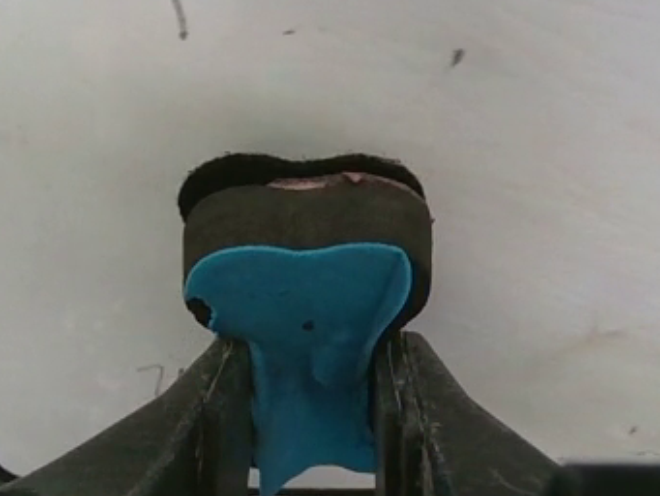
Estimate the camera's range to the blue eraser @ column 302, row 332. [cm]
About 12.5 cm.
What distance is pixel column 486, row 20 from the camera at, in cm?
It's roughly 12.2 cm from the lens.
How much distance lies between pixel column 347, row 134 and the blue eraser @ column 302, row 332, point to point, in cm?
Roughly 3.6 cm.
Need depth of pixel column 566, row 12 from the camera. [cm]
Its depth is about 12.0 cm.
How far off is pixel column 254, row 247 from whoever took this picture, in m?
The camera is 0.117 m from pixel column 254, row 247.
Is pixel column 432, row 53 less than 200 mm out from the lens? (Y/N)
Y
